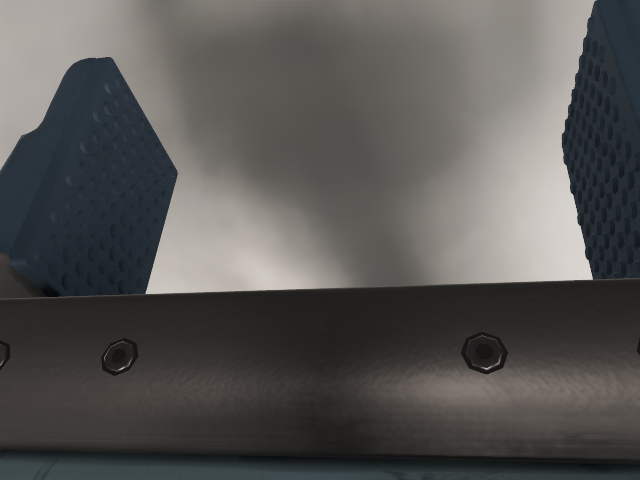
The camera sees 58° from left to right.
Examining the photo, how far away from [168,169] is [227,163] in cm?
4.2

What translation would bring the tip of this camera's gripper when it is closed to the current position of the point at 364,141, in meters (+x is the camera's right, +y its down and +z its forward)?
(0.008, 0.000, 0.053)

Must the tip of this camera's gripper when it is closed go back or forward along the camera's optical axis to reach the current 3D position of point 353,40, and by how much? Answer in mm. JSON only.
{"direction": "forward", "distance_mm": 43}

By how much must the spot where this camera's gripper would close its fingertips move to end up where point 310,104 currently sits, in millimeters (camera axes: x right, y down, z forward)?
(-9, -11, 50)

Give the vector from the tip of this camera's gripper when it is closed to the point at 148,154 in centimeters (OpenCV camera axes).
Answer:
(-4.7, 1.1, 0.7)

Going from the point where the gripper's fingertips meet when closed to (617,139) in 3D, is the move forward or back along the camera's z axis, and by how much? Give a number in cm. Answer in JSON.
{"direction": "back", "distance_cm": 3.5}

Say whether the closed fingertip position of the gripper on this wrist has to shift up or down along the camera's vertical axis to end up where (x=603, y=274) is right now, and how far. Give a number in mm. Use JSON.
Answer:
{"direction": "down", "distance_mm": 37}

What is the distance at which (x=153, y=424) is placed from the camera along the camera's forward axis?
0.064 meters

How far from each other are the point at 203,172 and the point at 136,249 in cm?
6.5

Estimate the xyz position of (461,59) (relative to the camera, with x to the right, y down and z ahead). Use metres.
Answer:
(0.042, -0.054, 0.170)

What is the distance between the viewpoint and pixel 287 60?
0.173 meters

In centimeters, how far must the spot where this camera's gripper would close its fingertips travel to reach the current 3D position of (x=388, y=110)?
5.2

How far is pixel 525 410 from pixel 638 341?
14mm

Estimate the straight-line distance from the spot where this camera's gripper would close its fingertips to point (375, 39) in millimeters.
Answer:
52

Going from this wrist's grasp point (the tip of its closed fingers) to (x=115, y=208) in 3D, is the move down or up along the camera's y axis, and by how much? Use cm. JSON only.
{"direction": "down", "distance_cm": 2.4}

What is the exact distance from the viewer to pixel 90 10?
0.171 m

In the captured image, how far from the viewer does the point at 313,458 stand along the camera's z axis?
0.062 meters

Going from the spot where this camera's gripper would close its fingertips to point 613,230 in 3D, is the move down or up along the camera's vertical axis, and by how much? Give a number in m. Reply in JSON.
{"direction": "down", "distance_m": 0.029}

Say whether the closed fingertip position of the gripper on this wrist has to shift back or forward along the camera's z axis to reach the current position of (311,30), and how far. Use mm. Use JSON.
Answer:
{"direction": "forward", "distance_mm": 42}

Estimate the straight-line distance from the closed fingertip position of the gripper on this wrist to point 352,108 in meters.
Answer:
0.051
